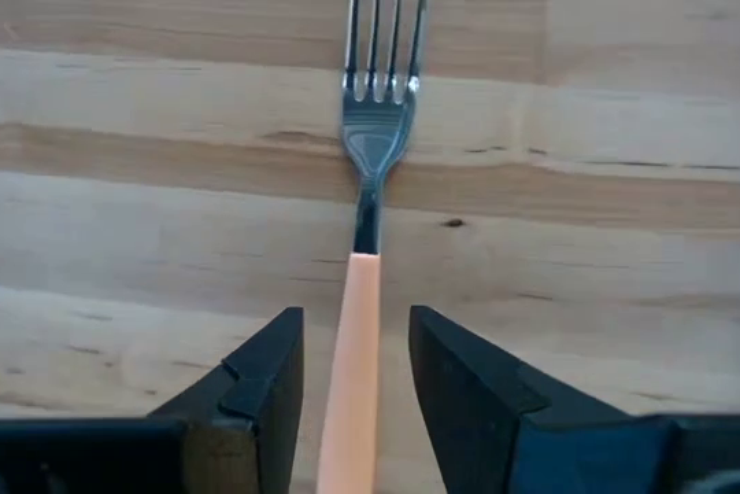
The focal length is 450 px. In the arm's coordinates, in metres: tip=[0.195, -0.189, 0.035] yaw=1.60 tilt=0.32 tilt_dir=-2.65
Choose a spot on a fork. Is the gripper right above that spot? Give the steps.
Fork: pixel (355, 275)
Going straight down, the gripper lands at: (368, 292)
Gap right in the image ≈ -0.005 m
Gap up in the image ≈ 0.006 m
Image right, in the arm's axes = (cos(yaw), sin(yaw)) = (cos(1.60), sin(1.60)) = (-0.029, 1.000)
Image up, in the arm's axes = (-sin(yaw), cos(yaw)) = (-1.000, -0.029)
Move = gap right · image right + gap up · image up = -0.005 · (-0.029, 1.000) + 0.006 · (-1.000, -0.029) = (-0.006, -0.005) m
Goal = tip + move = (0.195, -0.189) + (-0.006, -0.005) = (0.189, -0.194) m
Length of the move = √((-0.006)² + (-0.005)²) = 0.008 m
Lined up (within 0.02 m)? 0.008 < 0.02, so yes
